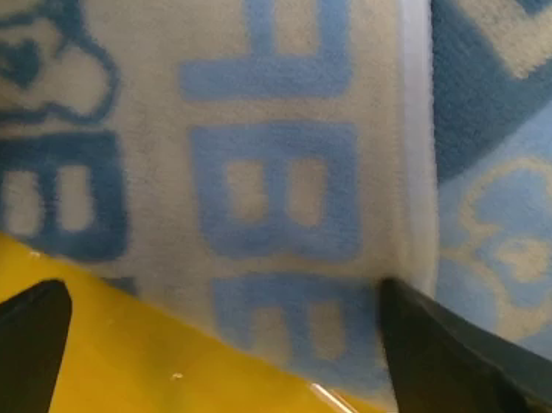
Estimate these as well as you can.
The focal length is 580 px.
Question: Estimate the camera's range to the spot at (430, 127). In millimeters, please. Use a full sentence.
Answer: From the lens, the spot at (430, 127) is about 129 mm away.

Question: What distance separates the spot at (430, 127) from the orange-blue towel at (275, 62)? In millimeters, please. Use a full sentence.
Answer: From the spot at (430, 127) to the orange-blue towel at (275, 62) it is 37 mm.

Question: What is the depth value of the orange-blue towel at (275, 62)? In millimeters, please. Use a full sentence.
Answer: The estimated depth of the orange-blue towel at (275, 62) from the camera is 127 mm.

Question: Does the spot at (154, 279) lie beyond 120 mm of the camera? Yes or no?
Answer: Yes.

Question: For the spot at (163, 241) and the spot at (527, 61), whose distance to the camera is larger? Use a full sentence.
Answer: Out of the spot at (163, 241) and the spot at (527, 61), the one further from the camera is the spot at (163, 241).

